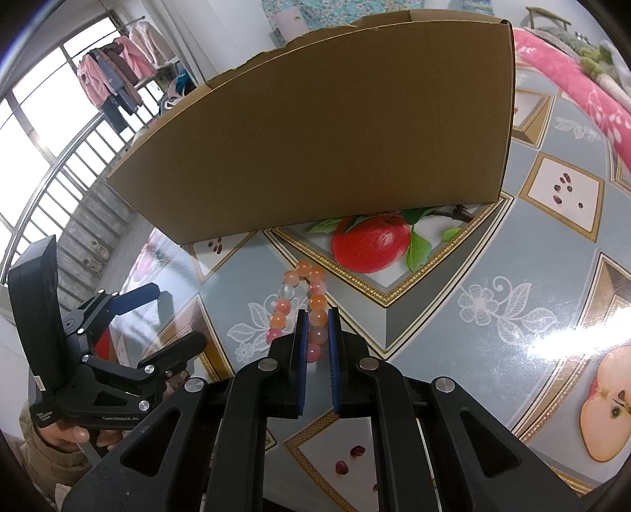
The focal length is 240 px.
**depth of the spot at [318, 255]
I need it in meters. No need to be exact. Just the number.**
0.16

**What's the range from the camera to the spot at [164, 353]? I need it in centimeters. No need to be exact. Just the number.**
12

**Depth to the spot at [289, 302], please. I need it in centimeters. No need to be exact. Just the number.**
14

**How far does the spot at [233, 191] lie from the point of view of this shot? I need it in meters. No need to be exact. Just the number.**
0.15

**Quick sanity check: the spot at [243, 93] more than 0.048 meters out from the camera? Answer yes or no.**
yes

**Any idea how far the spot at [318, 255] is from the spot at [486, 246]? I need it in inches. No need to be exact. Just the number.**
4

